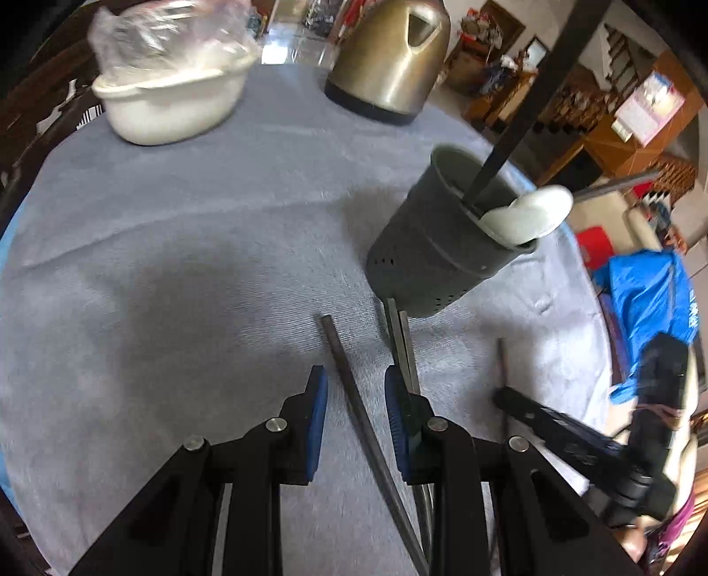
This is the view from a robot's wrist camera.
Looking at this photo, what's the depth of point x=412, y=328? In inches, please. Number only.

8

Determine whether point x=435, y=271 or point x=267, y=228 is closer to the camera.

point x=435, y=271

I need to know which of point x=284, y=390 and point x=285, y=254 is farther from the camera.

point x=285, y=254

How far away from the viewer does point x=454, y=243 sit? In inches, please. Number only.

5

How far does the camera sit from point x=565, y=176? In inches, please. Number only.

60

What is the true 3D distance from point x=454, y=243 to point x=267, y=228? In inches, please. Number only.

5

